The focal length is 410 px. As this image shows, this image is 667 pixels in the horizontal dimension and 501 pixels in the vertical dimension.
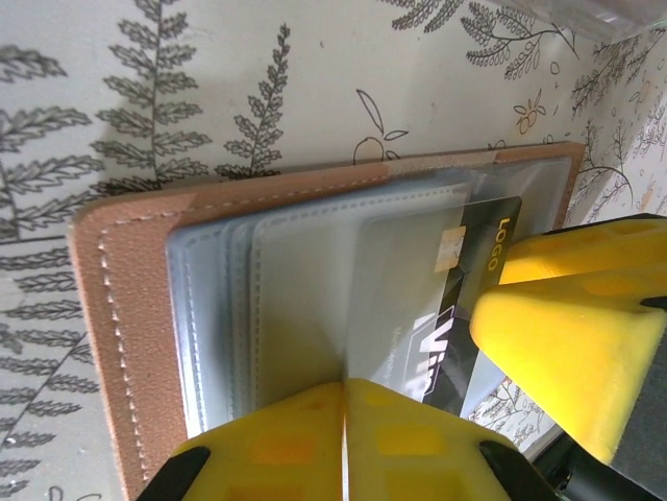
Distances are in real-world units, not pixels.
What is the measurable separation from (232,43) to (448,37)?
5.1 centimetres

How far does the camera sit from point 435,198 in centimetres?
9.0

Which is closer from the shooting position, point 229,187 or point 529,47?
point 229,187

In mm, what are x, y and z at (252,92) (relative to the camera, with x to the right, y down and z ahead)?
(-14, -26, 65)

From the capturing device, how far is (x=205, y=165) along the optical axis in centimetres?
6.5

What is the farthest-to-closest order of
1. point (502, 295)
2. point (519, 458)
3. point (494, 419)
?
point (494, 419), point (502, 295), point (519, 458)

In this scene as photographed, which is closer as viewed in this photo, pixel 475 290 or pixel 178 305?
pixel 178 305

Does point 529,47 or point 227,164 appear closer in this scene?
point 227,164

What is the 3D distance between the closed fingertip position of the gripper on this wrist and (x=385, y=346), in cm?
1.6

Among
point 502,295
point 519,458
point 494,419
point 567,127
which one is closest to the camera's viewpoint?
point 519,458

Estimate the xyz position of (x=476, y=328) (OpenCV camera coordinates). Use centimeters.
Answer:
(3.7, 2.0, 10.8)

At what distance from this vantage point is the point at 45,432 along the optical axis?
65mm

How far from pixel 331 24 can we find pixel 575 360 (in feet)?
0.27

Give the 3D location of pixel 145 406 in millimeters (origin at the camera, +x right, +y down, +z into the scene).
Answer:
(-33, 27, 70)

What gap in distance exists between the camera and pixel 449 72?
3.64 inches

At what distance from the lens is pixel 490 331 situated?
4.09 inches

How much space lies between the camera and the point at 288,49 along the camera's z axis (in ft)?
0.22

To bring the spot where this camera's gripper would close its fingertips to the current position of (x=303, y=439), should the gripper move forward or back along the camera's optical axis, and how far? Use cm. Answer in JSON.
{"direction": "back", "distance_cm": 2.8}

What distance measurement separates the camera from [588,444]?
8.6cm

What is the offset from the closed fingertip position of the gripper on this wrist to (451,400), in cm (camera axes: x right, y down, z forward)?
(3.6, 1.5, 4.0)

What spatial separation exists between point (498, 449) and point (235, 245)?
51mm

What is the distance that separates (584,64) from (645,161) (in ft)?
0.38

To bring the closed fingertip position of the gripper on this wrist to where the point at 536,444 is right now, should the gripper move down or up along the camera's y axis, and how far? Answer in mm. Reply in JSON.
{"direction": "down", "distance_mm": 116}

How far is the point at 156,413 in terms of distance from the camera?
0.07m

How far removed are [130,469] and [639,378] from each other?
9.8cm

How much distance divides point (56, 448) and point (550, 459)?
39.9 cm

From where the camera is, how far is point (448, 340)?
117 mm
